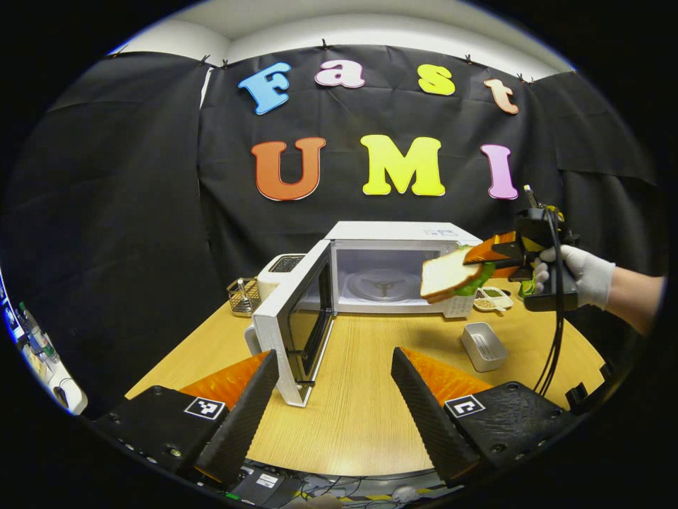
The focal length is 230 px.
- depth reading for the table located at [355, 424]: 26 cm
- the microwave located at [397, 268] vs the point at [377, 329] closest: the point at [377, 329]
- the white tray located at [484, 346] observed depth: 40 cm
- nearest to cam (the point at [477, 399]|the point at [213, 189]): the point at [477, 399]
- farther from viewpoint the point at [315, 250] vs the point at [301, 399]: the point at [315, 250]
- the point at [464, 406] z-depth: 6 cm
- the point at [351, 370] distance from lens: 40 cm
